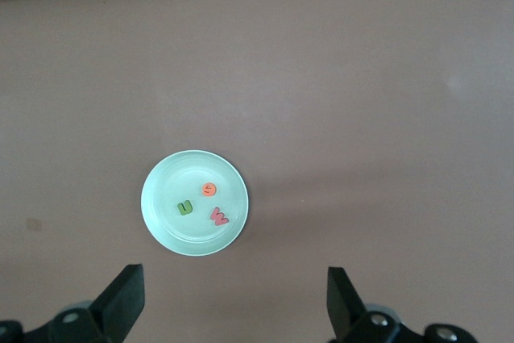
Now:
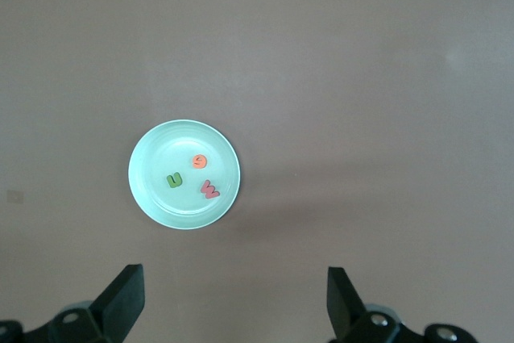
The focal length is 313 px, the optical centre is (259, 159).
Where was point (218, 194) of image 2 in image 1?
[227, 220]
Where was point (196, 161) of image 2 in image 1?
[205, 189]
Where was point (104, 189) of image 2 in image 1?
[118, 217]
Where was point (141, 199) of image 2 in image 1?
[153, 227]
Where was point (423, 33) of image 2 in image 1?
[424, 62]
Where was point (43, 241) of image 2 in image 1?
[59, 268]
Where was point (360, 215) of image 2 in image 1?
[367, 240]
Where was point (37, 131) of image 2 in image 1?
[55, 163]
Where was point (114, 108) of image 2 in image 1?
[128, 139]
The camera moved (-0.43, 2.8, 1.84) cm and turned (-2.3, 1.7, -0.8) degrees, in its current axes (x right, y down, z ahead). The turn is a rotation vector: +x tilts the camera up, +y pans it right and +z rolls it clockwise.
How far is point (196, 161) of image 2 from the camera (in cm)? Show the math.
In image 1: (205, 189)
Lens distortion: small
With the camera's turn undone = (205, 189) rotated by (2.3, -1.7, 0.8) degrees = (195, 176)
Disparity in y = 176 - 161 = 15 px
Pixels from centre = 176 - 159 = 17 px
Depth = (focal length * move down - pixels from centre * move ahead) / disparity = (313 * 2.8 - 17 * 1.84) / 15 = (876.4 - 31.28) / 15 = 845.12 / 15 = 56.3 cm
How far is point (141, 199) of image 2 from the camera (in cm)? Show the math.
In image 1: (153, 227)
Lens distortion: small
With the camera's turn undone = (153, 227) rotated by (2.3, -1.7, 0.8) degrees = (143, 213)
Disparity in y = 213 - 199 = 14 px
Pixels from centre = 213 - 159 = 54 px
Depth = (focal length * move down - pixels from centre * move ahead) / disparity = (313 * 2.8 - 54 * 1.84) / 14 = (876.4 - 99.36) / 14 = 777.04 / 14 = 55.5 cm
